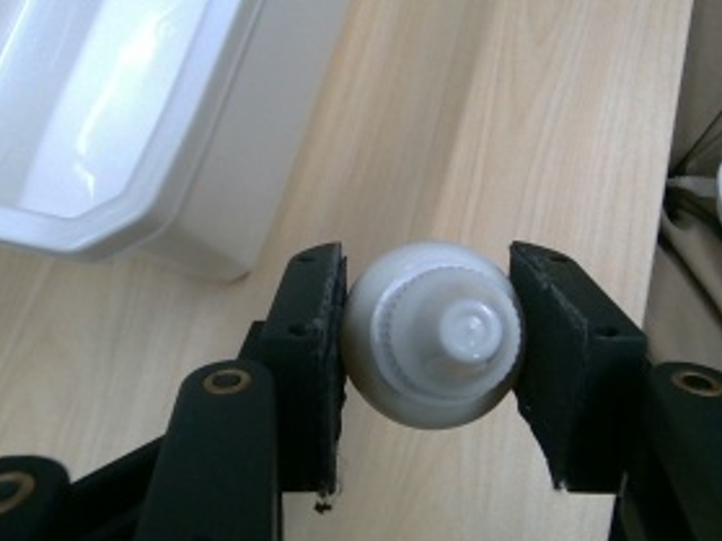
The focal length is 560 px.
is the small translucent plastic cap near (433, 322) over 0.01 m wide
Yes.
